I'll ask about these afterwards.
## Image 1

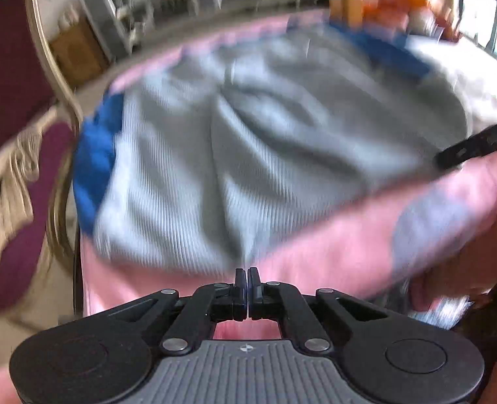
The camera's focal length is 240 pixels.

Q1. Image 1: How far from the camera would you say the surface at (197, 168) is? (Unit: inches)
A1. Depth: 10 inches.

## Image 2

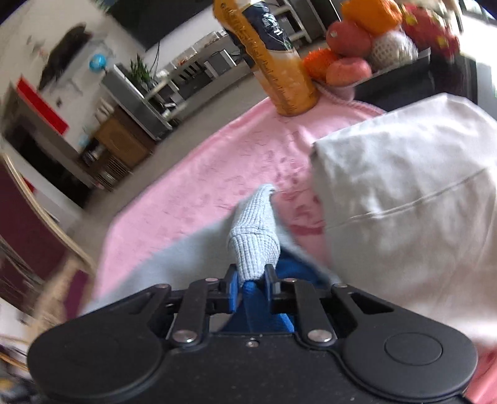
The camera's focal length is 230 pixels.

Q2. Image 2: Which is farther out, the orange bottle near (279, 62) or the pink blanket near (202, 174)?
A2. The pink blanket is the farther one.

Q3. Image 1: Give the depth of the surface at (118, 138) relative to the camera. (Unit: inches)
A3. That's 12 inches.

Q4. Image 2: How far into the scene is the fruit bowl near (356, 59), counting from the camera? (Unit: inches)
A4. I'd estimate 11 inches.

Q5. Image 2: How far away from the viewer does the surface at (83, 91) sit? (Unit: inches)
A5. Close to 67 inches.

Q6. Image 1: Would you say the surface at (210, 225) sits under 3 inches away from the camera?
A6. Nope.

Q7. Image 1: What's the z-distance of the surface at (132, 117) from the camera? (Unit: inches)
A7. Its depth is about 13 inches.

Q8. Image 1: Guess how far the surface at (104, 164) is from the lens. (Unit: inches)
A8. 10 inches or so.

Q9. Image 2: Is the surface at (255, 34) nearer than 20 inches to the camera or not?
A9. Yep.

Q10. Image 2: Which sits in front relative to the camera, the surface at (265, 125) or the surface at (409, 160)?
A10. The surface at (409, 160) is nearer.

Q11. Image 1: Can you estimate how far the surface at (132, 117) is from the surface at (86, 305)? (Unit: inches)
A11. They're about 11 inches apart.

